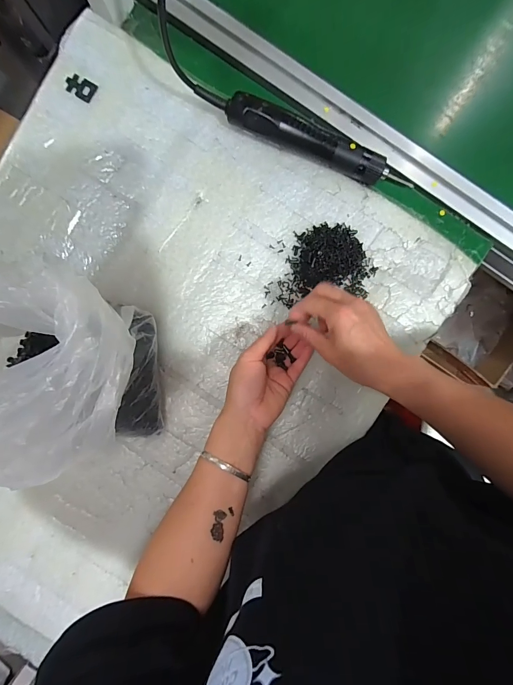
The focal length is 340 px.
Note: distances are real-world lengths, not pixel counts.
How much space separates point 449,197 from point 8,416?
0.52 meters

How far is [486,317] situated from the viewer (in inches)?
39.46

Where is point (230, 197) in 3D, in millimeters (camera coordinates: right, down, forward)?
(-34, -185, 429)

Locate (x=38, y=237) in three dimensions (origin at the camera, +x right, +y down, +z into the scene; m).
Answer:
(-0.281, -0.135, 0.434)

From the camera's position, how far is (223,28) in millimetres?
421

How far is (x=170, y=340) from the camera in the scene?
1.427 feet

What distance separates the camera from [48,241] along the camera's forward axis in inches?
17.01

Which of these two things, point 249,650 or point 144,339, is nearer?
point 249,650

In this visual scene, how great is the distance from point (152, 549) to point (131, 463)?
0.15 metres

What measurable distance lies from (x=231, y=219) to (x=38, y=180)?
25.8 cm

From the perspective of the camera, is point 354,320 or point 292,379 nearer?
point 354,320

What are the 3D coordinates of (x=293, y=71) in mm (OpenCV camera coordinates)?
(48, -346, 430)

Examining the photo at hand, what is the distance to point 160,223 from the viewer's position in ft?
1.43

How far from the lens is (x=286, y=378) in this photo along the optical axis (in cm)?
39.4

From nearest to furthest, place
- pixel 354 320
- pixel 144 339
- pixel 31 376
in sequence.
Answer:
pixel 31 376, pixel 354 320, pixel 144 339

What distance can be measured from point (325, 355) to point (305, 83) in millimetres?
354

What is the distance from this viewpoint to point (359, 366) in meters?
0.32

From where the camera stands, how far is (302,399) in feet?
1.42

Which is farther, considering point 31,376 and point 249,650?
point 31,376

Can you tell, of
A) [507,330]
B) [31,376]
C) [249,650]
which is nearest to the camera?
[249,650]

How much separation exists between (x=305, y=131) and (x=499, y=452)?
386 millimetres

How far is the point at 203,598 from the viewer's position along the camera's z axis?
0.29 meters

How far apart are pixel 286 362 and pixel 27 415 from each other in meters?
0.26
